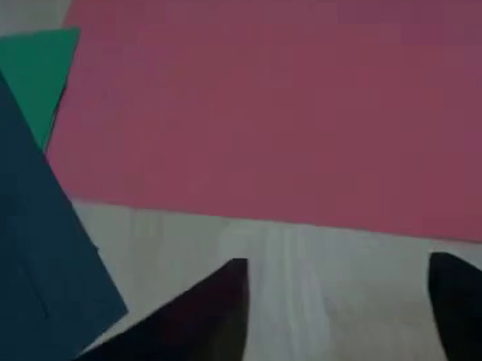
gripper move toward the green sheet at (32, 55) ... Left: 181 millimetres; up: 47 millimetres; forward: 197 millimetres
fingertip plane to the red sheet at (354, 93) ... 120 millimetres
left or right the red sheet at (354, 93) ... Right
